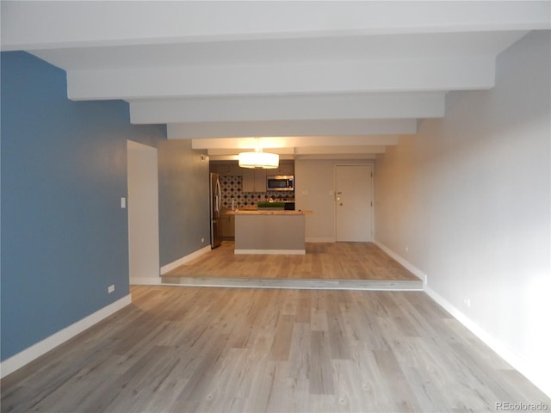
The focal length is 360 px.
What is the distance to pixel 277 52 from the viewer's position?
290 cm

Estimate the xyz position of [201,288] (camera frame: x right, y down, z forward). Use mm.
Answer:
(-1080, 1207, 5340)

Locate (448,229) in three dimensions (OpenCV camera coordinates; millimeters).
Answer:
(2025, 268, 4270)

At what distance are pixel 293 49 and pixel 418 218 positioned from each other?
11.8 ft

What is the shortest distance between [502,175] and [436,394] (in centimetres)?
183

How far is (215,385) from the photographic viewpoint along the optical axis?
261 cm

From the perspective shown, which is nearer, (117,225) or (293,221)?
(117,225)

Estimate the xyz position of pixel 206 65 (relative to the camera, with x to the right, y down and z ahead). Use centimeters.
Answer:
(-62, -126, 325)

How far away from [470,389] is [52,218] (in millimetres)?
3603

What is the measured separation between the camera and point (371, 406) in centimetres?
233

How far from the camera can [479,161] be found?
3.46m

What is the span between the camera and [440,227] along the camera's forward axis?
14.9 ft

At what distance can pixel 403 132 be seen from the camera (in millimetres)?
5504

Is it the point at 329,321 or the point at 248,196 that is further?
the point at 248,196

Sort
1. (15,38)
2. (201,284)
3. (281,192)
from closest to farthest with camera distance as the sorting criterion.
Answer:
(15,38) → (201,284) → (281,192)

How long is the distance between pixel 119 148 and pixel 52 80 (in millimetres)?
1244

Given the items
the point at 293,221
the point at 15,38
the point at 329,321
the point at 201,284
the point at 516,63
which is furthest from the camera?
the point at 293,221

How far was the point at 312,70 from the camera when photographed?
3145 millimetres

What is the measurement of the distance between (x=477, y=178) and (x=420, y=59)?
1.28m

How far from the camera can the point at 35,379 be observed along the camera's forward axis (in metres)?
2.70

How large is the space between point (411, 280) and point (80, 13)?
4.85 m

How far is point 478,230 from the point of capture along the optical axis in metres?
3.49

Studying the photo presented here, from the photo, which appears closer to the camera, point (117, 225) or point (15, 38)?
point (15, 38)
